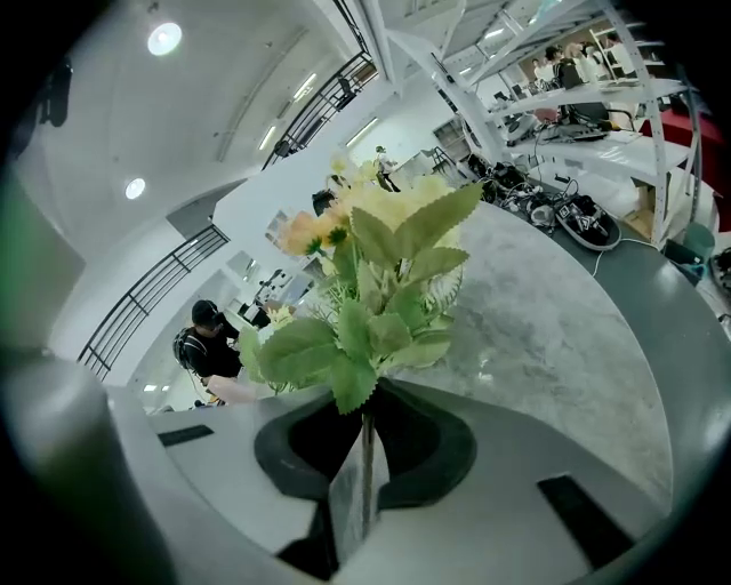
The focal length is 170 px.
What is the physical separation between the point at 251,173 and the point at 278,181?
470.2 centimetres

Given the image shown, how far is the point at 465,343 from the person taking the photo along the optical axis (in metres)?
0.135

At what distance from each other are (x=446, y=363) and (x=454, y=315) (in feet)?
0.162

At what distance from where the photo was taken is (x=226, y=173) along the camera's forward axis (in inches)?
182.95

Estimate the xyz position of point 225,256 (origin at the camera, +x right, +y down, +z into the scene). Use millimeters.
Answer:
(-4115, -1109, 4018)

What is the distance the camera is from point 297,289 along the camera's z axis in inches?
68.09

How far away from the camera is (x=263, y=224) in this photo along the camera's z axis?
3585 mm

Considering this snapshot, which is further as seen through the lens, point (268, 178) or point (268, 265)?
point (268, 265)

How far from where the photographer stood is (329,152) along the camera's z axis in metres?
2.676

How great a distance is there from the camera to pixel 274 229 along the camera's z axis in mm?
3626

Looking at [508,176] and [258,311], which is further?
[508,176]

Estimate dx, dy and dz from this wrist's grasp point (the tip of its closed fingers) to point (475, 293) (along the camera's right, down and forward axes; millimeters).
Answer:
(114, -55, 52)

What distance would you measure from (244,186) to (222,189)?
3.233 m

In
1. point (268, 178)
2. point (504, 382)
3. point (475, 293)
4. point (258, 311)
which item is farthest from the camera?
point (268, 178)

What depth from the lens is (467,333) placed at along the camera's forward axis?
139mm

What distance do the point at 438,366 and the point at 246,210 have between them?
4.970 metres

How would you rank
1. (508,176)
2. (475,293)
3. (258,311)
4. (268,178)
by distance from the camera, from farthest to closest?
(268,178) → (508,176) → (258,311) → (475,293)

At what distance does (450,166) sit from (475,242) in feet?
16.785

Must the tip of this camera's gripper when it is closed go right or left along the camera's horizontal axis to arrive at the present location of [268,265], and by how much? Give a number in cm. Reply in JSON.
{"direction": "left", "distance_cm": 274.3}

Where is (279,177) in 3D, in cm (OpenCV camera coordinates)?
(-189.8, -246.3, 295.6)

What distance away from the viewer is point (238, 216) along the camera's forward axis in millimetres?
3552

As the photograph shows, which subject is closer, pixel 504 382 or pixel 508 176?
pixel 504 382

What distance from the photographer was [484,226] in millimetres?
210

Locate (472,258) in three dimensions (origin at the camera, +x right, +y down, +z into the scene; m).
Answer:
(0.125, -0.045, 0.191)

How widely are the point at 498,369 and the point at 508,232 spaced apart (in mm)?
167

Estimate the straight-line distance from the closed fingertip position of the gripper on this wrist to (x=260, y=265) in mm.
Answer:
5279
